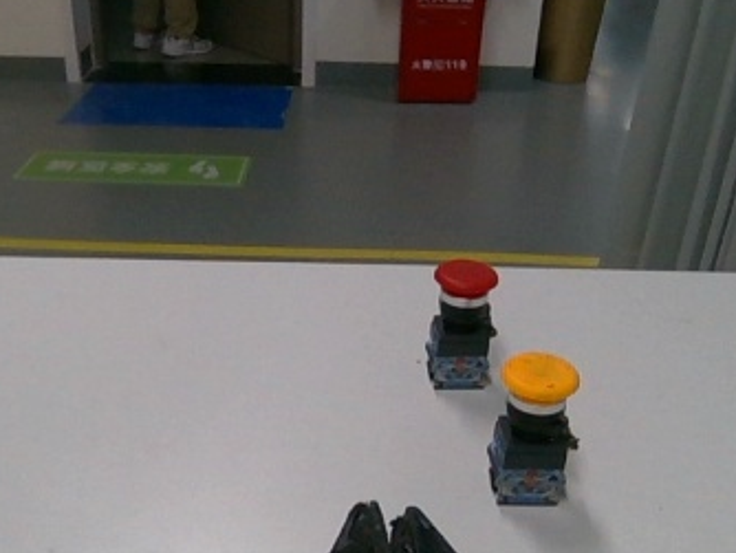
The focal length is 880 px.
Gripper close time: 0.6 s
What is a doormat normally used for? Wiping shoes clean.
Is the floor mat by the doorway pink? No, it's blue.
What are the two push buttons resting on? The two push buttons are on a white table.
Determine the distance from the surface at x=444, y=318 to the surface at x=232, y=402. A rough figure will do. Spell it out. Fourteen centimetres.
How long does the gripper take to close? 0.6 seconds
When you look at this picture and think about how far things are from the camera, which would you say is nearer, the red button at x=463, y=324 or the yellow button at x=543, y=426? The yellow button.
